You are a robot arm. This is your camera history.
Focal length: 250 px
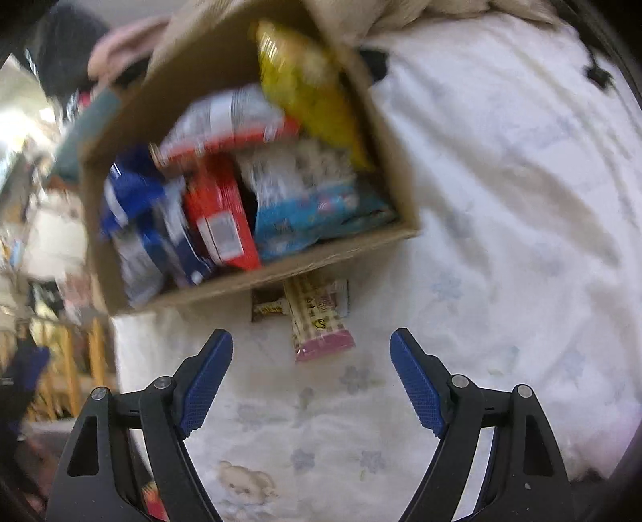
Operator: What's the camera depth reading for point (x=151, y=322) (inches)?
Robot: 10.9 inches
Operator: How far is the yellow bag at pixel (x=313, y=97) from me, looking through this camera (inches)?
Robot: 4.0 inches
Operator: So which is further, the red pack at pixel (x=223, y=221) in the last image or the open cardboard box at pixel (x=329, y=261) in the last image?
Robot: the red pack
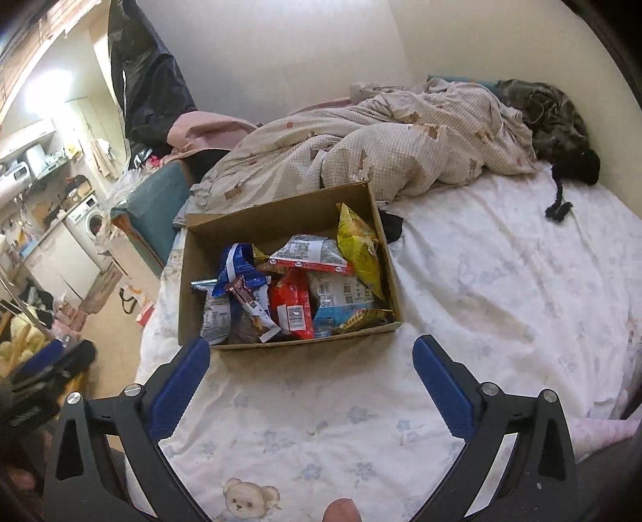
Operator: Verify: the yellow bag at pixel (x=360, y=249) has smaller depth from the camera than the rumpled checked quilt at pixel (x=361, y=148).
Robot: yes
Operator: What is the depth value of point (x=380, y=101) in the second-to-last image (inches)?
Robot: 8.3 inches
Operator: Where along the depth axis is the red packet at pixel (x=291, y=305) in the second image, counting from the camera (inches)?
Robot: 12.2 inches
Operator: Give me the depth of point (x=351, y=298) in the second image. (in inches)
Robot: 12.4 inches
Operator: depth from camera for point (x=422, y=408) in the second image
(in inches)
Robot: 8.9 inches
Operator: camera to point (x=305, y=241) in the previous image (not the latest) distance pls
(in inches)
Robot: 7.2 inches
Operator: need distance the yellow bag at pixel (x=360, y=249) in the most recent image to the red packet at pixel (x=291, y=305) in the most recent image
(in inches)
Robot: 4.4 inches
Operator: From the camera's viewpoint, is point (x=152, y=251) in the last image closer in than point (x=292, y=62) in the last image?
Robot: yes
